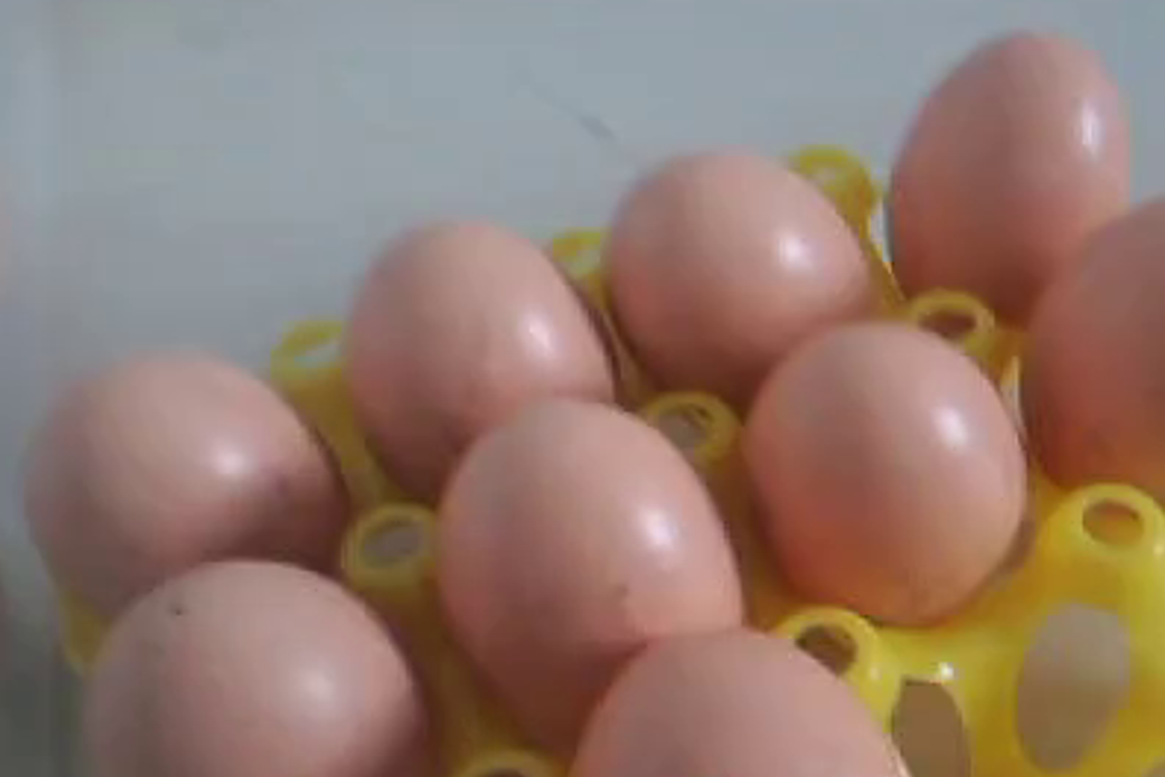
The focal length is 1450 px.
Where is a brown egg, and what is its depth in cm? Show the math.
Location: (1013, 157)
Edge pixels: (906, 289), (1099, 66)
Apparent span = sqrt((1099 - 906)**2 + (289 - 66)**2) = 295 px
True span ~ 4.7 cm
Distance from the camera = focal length * true span / apparent span = 1450 * 4.7 / 295 = 23.1 cm
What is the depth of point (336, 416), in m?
0.234
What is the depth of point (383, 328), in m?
0.226
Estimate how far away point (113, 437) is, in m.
0.209
